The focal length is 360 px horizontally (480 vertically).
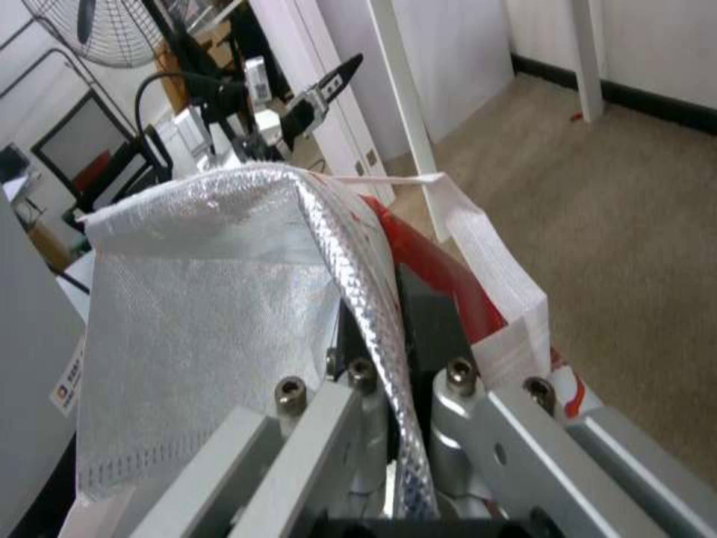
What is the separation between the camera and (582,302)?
803mm

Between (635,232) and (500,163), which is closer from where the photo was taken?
(635,232)

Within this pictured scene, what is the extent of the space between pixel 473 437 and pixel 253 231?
0.347ft

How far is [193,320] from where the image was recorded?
178mm

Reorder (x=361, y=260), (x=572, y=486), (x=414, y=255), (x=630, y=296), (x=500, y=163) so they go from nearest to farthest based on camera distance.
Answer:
(x=572, y=486) < (x=361, y=260) < (x=414, y=255) < (x=630, y=296) < (x=500, y=163)

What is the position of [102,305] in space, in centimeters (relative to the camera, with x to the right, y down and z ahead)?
(-12.2, 1.1, 17.0)

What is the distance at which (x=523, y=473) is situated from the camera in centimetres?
7.1

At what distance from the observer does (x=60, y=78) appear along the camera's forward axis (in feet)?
9.37

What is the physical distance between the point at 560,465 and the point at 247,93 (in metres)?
0.47

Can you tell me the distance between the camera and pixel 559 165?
1.07m

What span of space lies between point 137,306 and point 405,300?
0.437ft

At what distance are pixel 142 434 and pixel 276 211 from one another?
0.12 m

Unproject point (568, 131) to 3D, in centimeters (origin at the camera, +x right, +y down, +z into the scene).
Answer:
(65.8, -33.7, 113.2)

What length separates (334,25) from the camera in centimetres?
128.0

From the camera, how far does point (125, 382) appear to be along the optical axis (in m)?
0.17

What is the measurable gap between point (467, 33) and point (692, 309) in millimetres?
1023

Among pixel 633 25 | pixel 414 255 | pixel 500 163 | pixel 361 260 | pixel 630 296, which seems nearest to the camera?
pixel 361 260

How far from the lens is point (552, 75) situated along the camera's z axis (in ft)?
4.28

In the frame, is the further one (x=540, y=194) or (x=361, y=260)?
(x=540, y=194)

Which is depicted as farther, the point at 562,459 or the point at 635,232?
the point at 635,232

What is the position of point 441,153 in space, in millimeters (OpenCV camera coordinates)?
(327, -363, 1461)

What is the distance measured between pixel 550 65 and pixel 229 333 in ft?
4.83

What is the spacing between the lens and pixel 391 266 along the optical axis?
5.51 inches
